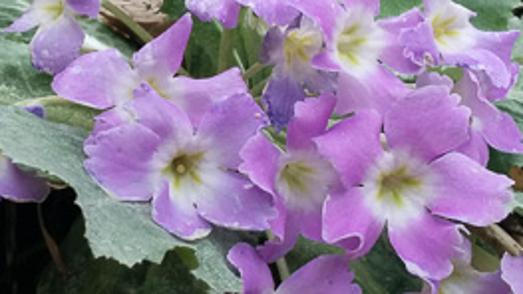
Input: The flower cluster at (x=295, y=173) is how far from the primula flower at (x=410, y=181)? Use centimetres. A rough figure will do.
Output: around 2 centimetres
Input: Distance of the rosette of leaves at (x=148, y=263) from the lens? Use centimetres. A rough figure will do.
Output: around 22 centimetres
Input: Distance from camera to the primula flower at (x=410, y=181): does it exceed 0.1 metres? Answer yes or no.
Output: yes
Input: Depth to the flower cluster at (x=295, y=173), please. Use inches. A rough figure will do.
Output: around 7 inches
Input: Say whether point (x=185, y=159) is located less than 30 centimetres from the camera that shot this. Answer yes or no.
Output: yes
